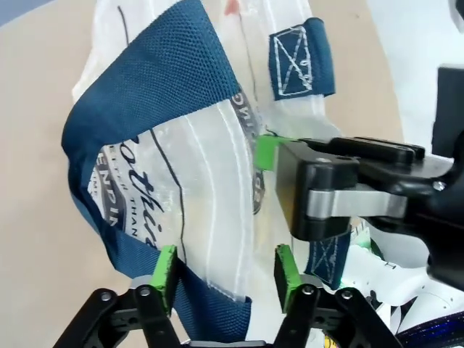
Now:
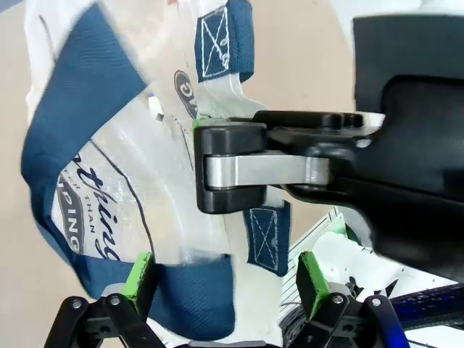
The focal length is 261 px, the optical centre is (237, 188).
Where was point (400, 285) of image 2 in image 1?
[420, 302]
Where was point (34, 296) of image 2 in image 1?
[63, 283]
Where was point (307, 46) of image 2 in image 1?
[349, 60]
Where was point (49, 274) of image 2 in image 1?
[82, 263]
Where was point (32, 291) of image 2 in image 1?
[62, 278]
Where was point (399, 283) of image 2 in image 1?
[418, 300]
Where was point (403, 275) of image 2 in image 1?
[423, 293]
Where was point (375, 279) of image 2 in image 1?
[395, 295]
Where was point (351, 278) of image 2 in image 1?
[372, 291]
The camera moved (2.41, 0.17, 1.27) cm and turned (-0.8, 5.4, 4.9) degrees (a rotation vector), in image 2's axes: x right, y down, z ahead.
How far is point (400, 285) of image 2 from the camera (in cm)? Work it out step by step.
Same point in image 1: (420, 302)
Lens distortion: too large to triangulate
Depth by eye ≈ 53.8 cm
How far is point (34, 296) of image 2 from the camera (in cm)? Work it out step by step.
Same point in image 1: (63, 283)
Lens distortion: too large to triangulate
Depth by eye ≈ 29.8 cm
